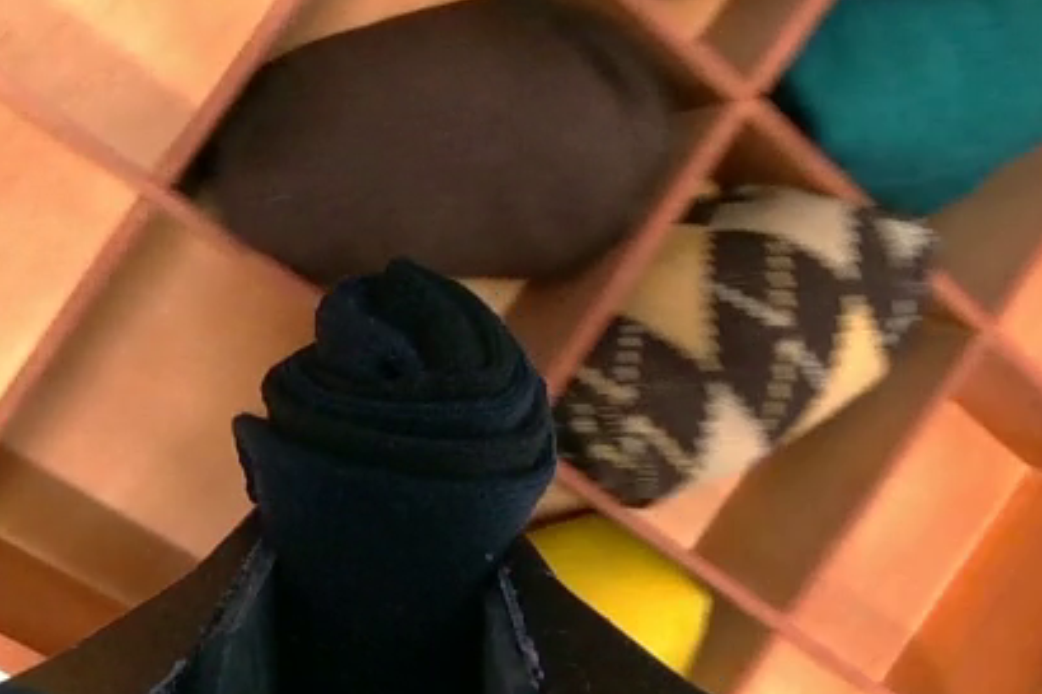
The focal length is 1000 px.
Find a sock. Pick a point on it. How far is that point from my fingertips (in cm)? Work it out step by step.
Where the fingertips would meet: pixel (391, 521), depth ≈ 14.9 cm
Sock: pixel (776, 306), depth ≈ 20.3 cm
Ahead = object depth - fingertip depth = 20.3 - 14.9 = 5.4 cm
Right of the fingertips ≈ 7.7 cm
Down from the fingertips ≈ -3.7 cm
Total distance = √(ahead² + right² + down²) = √(5.4² + 7.7² + (-3.7)²) = 10.1 cm
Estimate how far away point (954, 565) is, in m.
0.295
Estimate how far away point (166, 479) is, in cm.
22.6
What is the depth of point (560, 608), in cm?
10.1
